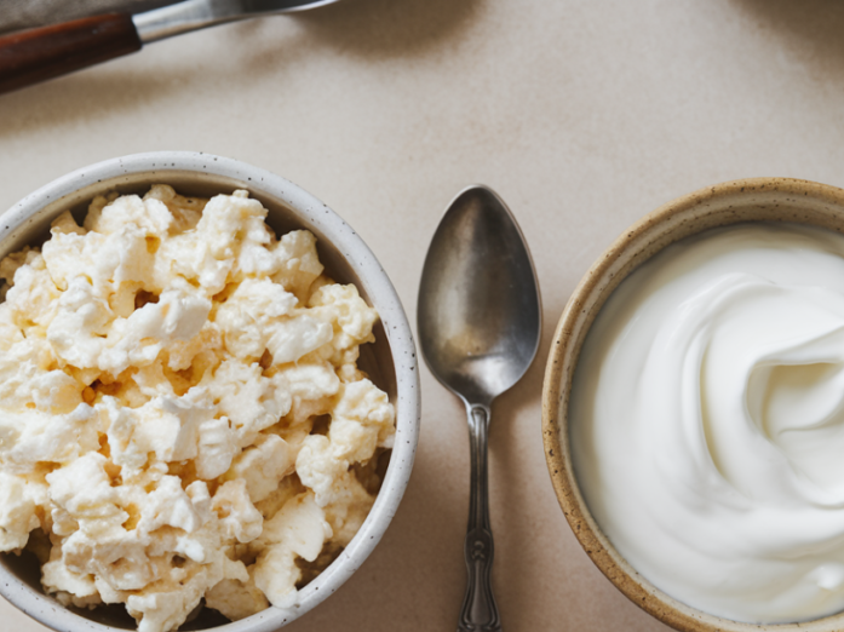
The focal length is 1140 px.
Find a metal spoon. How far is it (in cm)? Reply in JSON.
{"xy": [477, 369], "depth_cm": 32.2}
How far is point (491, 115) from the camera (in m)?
0.334
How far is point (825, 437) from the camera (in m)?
0.267
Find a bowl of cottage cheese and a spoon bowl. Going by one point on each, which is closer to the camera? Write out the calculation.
Bowl of cottage cheese: at (168, 402), depth ≈ 25.0 cm
Spoon bowl: at (477, 300), depth ≈ 32.3 cm
Comparison: 25.0 < 32.3
Closer: bowl of cottage cheese
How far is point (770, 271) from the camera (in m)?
0.276
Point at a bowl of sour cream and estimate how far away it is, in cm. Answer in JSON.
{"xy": [778, 417], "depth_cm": 26.8}
